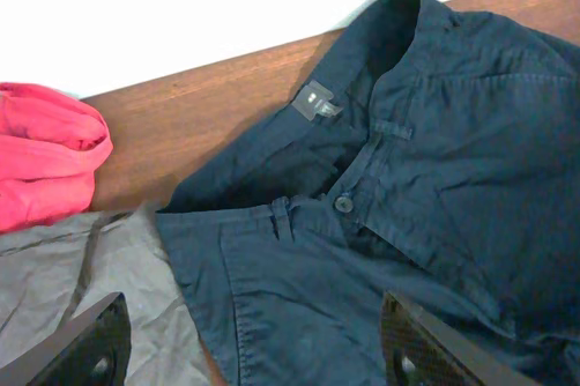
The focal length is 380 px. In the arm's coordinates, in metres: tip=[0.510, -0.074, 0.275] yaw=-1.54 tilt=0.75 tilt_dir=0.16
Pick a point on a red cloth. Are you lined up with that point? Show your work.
Red cloth: pixel (25, 155)
Where the gripper would land, going straight down: (287, 297)
Gap right in the picture ≈ -0.272 m
Gap up in the picture ≈ 0.138 m
Picture right, in the arm's axes = (cos(yaw), sin(yaw)) = (cos(-1.54), sin(-1.54)) = (0.031, -1.000)
Picture up, in the arm's axes = (-sin(yaw), cos(yaw)) = (1.000, 0.031)
Move = gap right × picture right + gap up × picture up = -0.272 × (0.031, -1.000) + 0.138 × (1.000, 0.031) = (0.130, 0.276) m
Goal = tip + move = (0.510, -0.074) + (0.130, 0.276) = (0.640, 0.202) m
Length of the move = √(0.130² + 0.276²) = 0.305 m
Lined up (within 0.02 m)? 0.305 ≥ 0.02, so no
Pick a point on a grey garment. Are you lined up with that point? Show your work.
Grey garment: pixel (13, 294)
Where the gripper would land, going straight down: (287, 297)
Gap right in the picture ≈ -0.254 m
Gap up in the picture ≈ -0.001 m
Picture right, in the arm's axes = (cos(yaw), sin(yaw)) = (cos(-1.54), sin(-1.54)) = (0.031, -1.000)
Picture up, in the arm's axes = (-sin(yaw), cos(yaw)) = (1.000, 0.031)
Move = gap right × picture right + gap up × picture up = -0.254 × (0.031, -1.000) + (-0.001) × (1.000, 0.031) = (-0.009, 0.254) m
Goal = tip + move = (0.510, -0.074) + (-0.009, 0.254) = (0.501, 0.180) m
Length of the move = √((-0.009)² + 0.254²) = 0.254 m
Lined up (within 0.02 m)? 0.254 ≥ 0.02, so no
